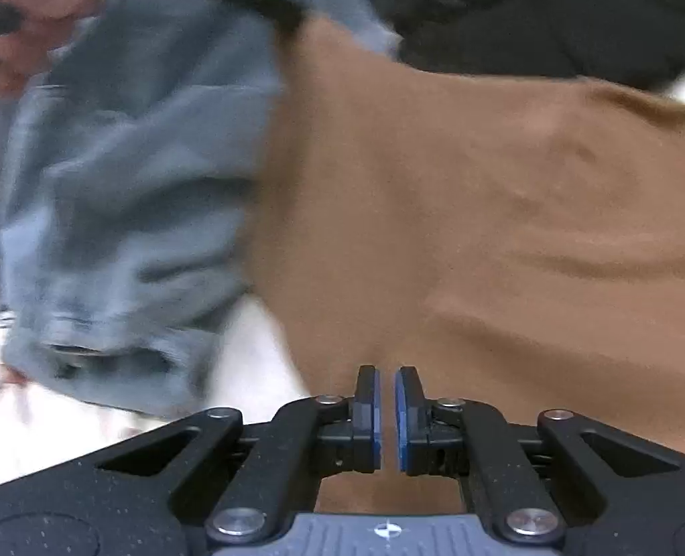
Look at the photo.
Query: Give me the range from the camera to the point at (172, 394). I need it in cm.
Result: 26.3 cm from the camera.
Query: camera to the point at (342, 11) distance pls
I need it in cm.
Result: It's about 35.4 cm away.
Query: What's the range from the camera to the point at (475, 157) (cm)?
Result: The camera is 23.7 cm from the point at (475, 157).
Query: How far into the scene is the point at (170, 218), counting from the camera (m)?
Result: Looks like 0.264 m.
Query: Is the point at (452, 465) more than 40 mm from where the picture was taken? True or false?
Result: true
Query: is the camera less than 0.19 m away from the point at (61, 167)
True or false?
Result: false
